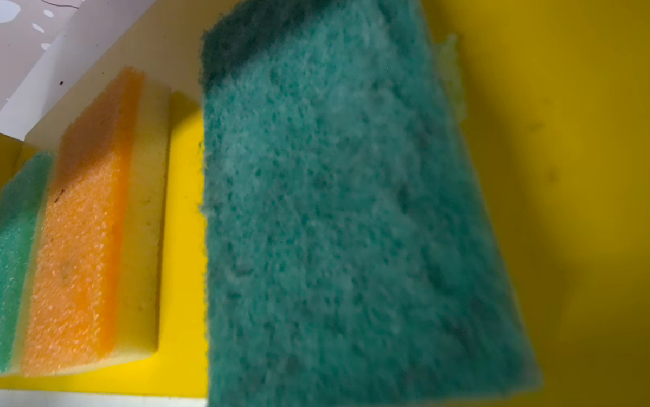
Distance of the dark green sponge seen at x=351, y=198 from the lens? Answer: 7.3 cm
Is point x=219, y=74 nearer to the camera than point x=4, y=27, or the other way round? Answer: point x=219, y=74
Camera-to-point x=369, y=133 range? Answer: 7.5 cm
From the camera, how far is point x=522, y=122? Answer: 7.8 cm
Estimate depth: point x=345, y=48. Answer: 8.6 cm
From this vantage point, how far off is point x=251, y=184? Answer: 9.3 cm
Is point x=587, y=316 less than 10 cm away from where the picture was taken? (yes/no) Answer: yes
